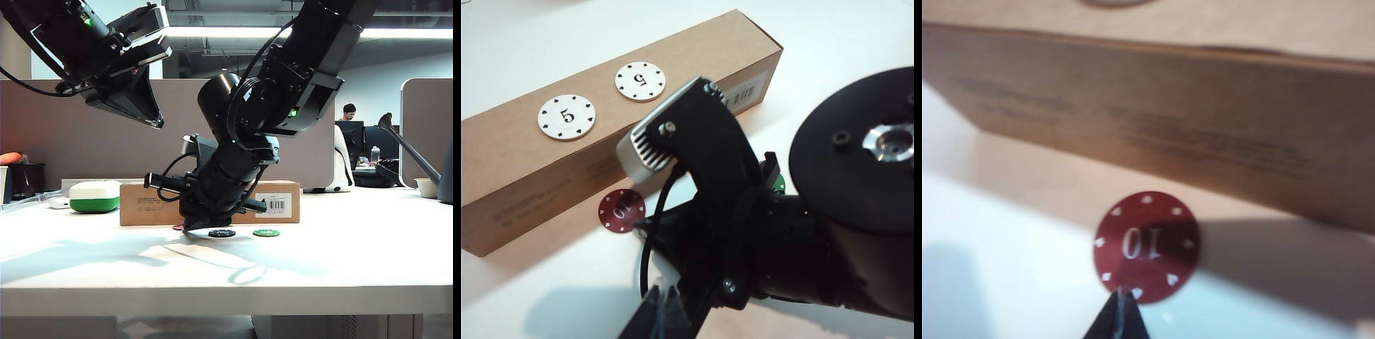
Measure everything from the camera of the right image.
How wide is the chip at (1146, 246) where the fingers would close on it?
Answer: 1.5 inches
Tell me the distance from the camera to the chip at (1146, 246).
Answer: 4.4 inches
